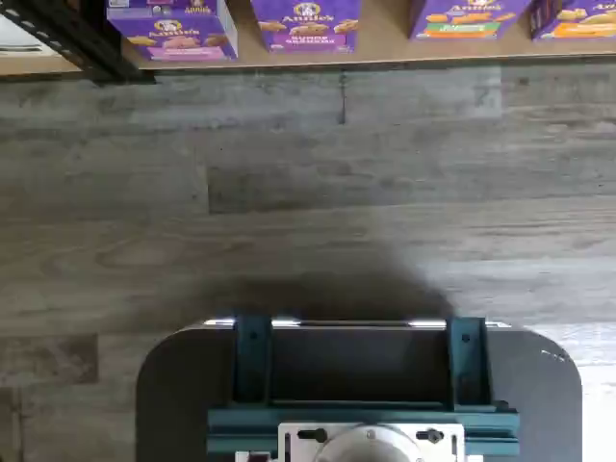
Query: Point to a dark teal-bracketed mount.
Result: [252, 361]
